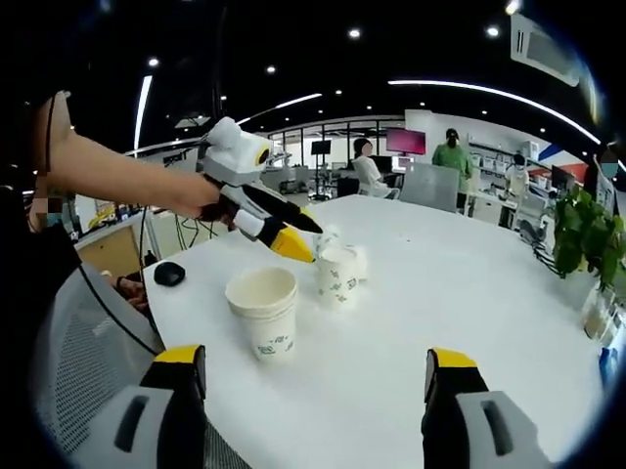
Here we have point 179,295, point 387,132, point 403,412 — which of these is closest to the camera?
point 403,412

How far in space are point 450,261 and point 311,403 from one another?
45.8cm

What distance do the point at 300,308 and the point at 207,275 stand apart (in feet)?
0.79

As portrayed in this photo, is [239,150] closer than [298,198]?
Yes

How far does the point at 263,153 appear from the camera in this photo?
23.2 centimetres

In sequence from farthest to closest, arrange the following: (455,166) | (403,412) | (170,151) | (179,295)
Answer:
(170,151) > (455,166) > (179,295) > (403,412)

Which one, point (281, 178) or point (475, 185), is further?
point (281, 178)

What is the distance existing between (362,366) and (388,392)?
47 mm

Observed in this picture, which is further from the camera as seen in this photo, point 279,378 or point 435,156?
point 435,156

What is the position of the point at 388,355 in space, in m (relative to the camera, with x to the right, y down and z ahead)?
(0.094, 0.132, 0.226)

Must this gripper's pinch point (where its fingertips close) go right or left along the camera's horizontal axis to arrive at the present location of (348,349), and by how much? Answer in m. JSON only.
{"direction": "right", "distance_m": 0.033}

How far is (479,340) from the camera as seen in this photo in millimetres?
213

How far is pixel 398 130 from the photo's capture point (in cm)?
247.3

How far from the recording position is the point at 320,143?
13.947ft

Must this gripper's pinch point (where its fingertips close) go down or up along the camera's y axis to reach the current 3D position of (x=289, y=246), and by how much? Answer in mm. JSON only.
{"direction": "up", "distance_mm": 61}

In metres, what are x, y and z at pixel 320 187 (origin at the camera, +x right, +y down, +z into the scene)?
(0.152, -1.660, 5.137)

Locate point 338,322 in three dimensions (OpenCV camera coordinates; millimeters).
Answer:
(36, 104, 287)

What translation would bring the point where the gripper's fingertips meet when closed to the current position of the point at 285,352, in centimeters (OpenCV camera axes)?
(-4.4, 5.9, 8.5)

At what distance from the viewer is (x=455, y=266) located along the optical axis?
417 millimetres

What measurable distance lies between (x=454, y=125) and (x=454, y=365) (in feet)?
17.97

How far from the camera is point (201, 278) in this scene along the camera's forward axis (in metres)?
0.40

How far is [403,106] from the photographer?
151.96 inches

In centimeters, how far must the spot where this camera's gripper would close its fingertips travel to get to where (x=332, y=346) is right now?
13.7

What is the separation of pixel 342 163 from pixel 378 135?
1.30 metres

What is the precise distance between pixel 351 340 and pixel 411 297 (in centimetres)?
14.7

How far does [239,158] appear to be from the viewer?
20.9cm

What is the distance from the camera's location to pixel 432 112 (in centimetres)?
353.0
